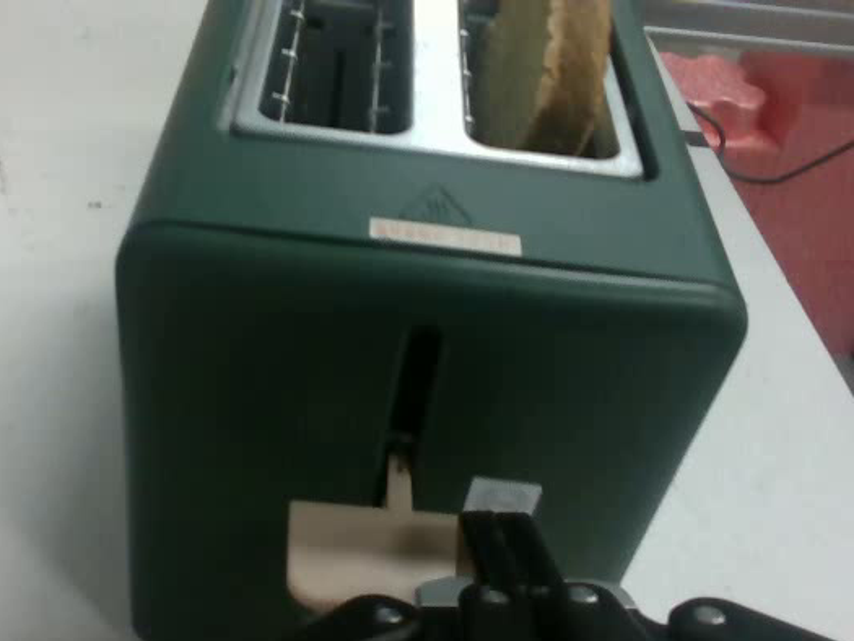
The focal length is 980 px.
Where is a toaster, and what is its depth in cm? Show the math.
Pixel: (357, 283)
Endpoints: (120, 331), (743, 304)
Apparent span = √((743 − 120)² + (331 − 304)²) = 624 px
True span ≈ 12.3 cm
Distance from the camera = focal length × true span / apparent span = 980 × 12.3 / 624 = 19.3 cm
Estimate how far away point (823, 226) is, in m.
1.100
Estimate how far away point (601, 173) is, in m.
0.215
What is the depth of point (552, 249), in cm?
19.4
